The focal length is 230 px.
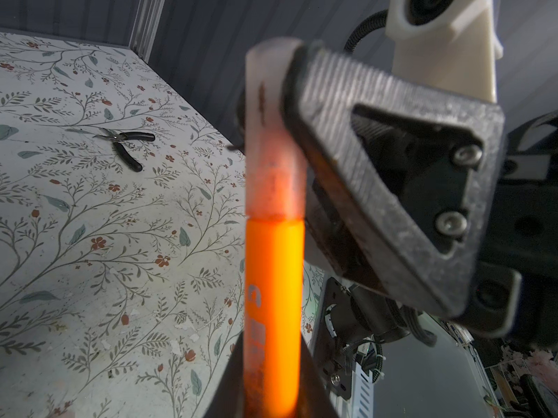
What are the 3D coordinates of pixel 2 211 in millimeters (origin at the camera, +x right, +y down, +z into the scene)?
(-289, 2, 232)

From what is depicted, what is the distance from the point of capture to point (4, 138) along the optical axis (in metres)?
0.276

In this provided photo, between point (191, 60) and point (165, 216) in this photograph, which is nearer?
point (165, 216)

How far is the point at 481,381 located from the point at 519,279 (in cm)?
84.2

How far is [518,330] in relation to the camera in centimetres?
7.9

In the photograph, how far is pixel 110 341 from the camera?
0.739ft

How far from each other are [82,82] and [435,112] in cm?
56.8

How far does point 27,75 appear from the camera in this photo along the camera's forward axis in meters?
0.352

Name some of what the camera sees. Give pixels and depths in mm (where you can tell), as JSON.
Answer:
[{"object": "translucent pinkish pen cap", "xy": [272, 145]}, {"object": "orange barrel", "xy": [273, 289], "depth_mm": 56}]

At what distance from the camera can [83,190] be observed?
0.299 meters

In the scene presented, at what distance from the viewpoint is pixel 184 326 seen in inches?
10.87

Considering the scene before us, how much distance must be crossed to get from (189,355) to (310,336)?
20.0 centimetres

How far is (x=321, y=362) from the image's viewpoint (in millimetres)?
359

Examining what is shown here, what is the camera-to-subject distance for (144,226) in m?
0.322

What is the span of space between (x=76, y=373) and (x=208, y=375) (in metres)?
0.124

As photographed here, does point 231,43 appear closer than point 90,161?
No

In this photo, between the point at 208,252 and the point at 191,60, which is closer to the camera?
the point at 208,252

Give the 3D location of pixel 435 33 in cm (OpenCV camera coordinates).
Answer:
(6.8, -7.2, 10.6)
